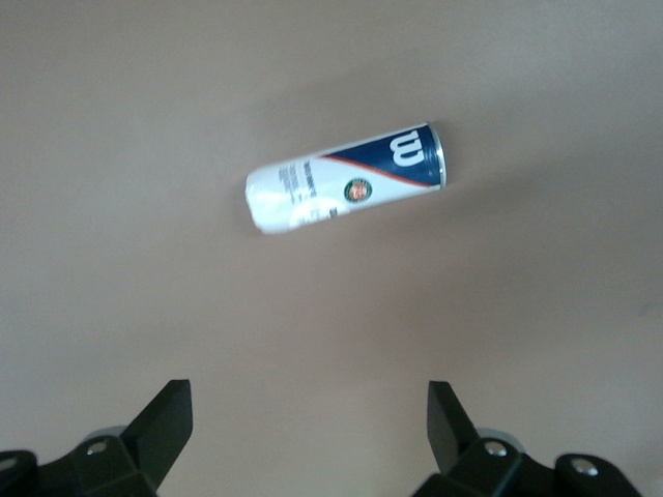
Query: Please determine whether the point at column 594, row 470 is closer to the camera than the point at column 334, row 80.
Result: Yes
Query: please estimate depth for the point at column 615, row 433
Report lengths in meters.
Result: 0.576
Query: Tell me how far it is between the point at column 334, row 80 and the point at column 594, row 470. Report lengths in meters.
Result: 0.445
Query: Please compare the point at column 234, row 78 and the point at column 517, row 439 and say which is nearer to the camera.
Result: point at column 234, row 78
Query: does the point at column 604, row 324 sit further than 1.3 m away from the lens
Result: No
Query: If I'm looking through this camera, how far away is the point at column 172, row 129 in meters?
Result: 0.473
